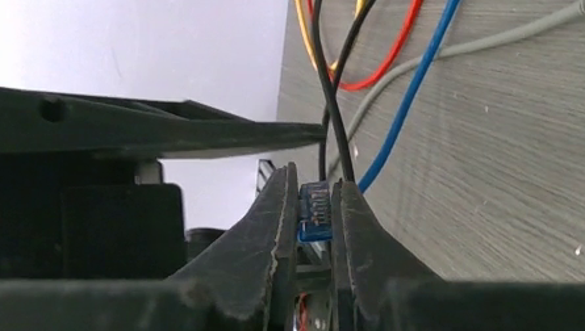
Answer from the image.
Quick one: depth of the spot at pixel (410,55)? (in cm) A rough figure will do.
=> Roughly 39 centimeters
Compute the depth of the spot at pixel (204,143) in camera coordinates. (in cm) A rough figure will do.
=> Roughly 18 centimeters
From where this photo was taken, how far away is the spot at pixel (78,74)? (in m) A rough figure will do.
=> Roughly 0.79 meters
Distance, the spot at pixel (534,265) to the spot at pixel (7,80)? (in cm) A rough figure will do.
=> Roughly 73 centimeters
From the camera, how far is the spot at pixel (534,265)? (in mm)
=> Roughly 257 millimeters
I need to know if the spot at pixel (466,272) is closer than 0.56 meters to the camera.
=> Yep
